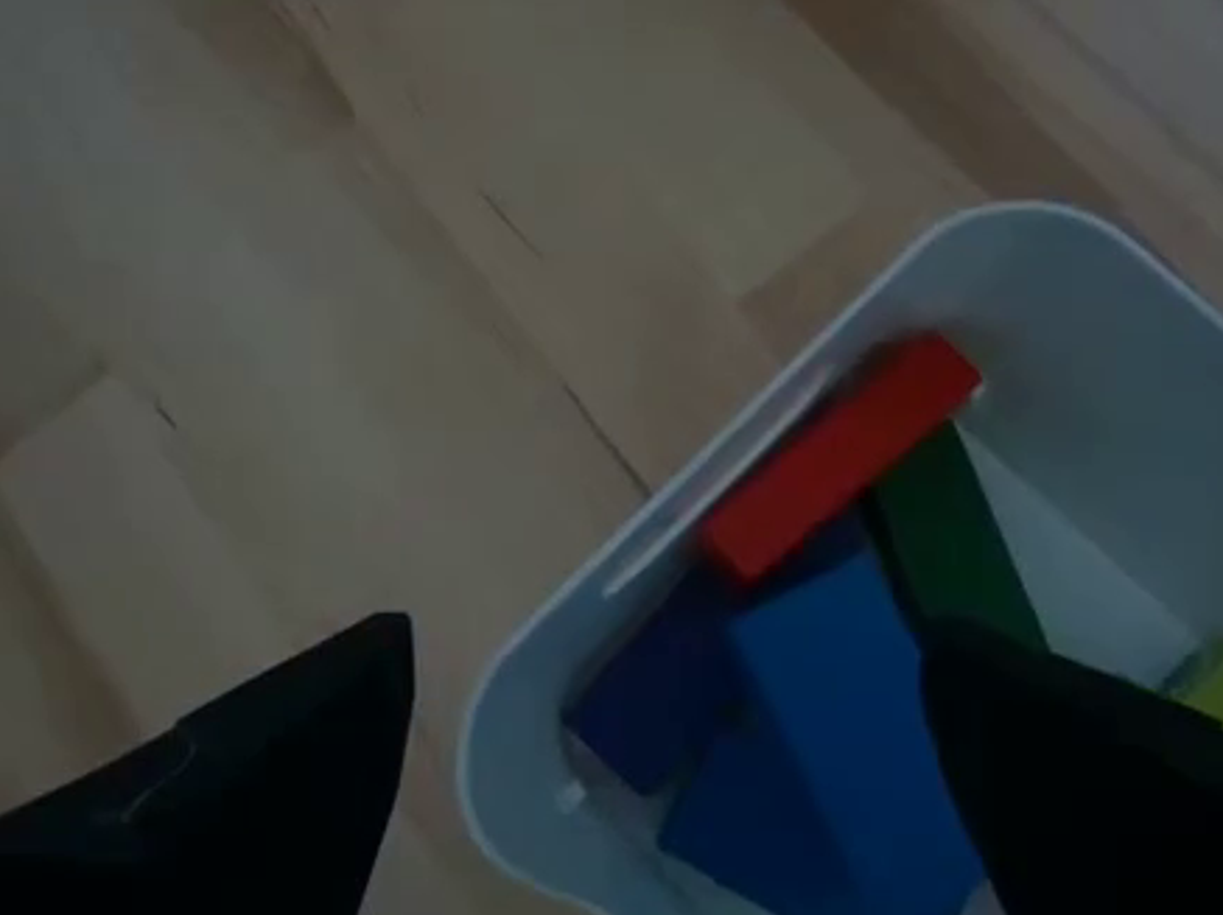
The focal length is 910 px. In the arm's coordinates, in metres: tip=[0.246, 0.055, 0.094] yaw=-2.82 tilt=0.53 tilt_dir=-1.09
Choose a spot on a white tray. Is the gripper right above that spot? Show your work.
White tray: pixel (521, 656)
Spot straight below the gripper: (676, 641)
Offset right in the picture ≈ -0.023 m
Offset up in the picture ≈ -0.003 m
Picture right, in the arm's axes = (cos(yaw), sin(yaw)) = (cos(-2.82), sin(-2.82)) = (-0.949, -0.316)
Picture up, in the arm's axes = (-sin(yaw), cos(yaw)) = (0.316, -0.949)
Move = offset right × picture right + offset up × picture up = -0.023 × (-0.949, -0.316) + (-0.003) × (0.316, -0.949) = (0.021, 0.010) m
Target = tip + move = (0.246, 0.055) + (0.021, 0.010) = (0.267, 0.065) m
Distance to move = √(0.021² + 0.010²) = 0.023 m
Lined up (within 0.02 m)? 0.023 ≥ 0.02, so no
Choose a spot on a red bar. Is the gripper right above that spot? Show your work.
Red bar: pixel (838, 451)
Spot straight below the gripper: (676, 641)
Offset right in the picture ≈ 0.032 m
Offset up in the picture ≈ 0.035 m
Picture right, in the arm's axes = (cos(yaw), sin(yaw)) = (cos(-2.82), sin(-2.82)) = (-0.949, -0.316)
Picture up, in the arm's axes = (-sin(yaw), cos(yaw)) = (0.316, -0.949)
Move = offset right × picture right + offset up × picture up = 0.032 × (-0.949, -0.316) + 0.035 × (0.316, -0.949) = (-0.019, -0.043) m
Target = tip + move = (0.246, 0.055) + (-0.019, -0.043) = (0.227, 0.012) m
Distance to move = √((-0.019)² + (-0.043)²) = 0.047 m
Lined up (within 0.02 m)? 0.047 ≥ 0.02, so no
